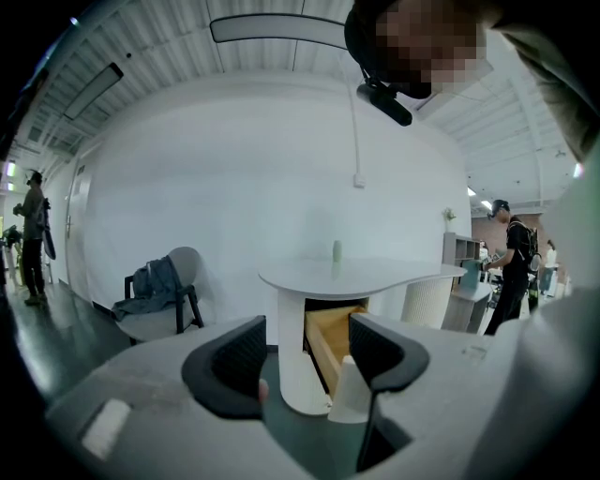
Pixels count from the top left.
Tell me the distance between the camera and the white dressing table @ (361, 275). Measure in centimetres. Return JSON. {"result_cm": 49.6}
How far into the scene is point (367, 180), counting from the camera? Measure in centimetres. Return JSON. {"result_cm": 97.9}
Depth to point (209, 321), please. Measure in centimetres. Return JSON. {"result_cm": 83.6}
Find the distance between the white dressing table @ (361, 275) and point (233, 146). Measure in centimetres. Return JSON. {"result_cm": 112.3}
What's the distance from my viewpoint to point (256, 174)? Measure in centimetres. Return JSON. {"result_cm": 86.3}
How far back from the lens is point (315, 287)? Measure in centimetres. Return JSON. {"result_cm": 35.2}
